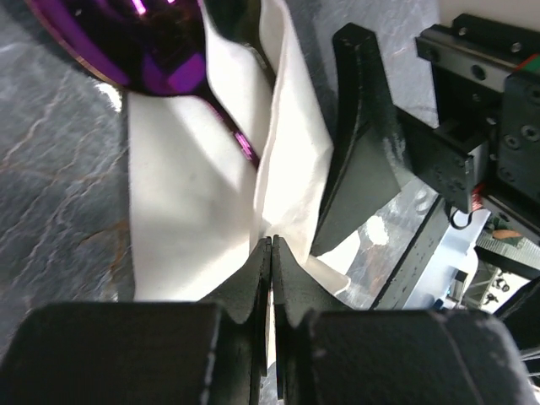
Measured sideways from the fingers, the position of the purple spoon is 35 millimeters left.
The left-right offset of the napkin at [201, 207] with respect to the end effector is 27 millimeters left.
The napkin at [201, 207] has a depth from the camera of 130 millimeters.
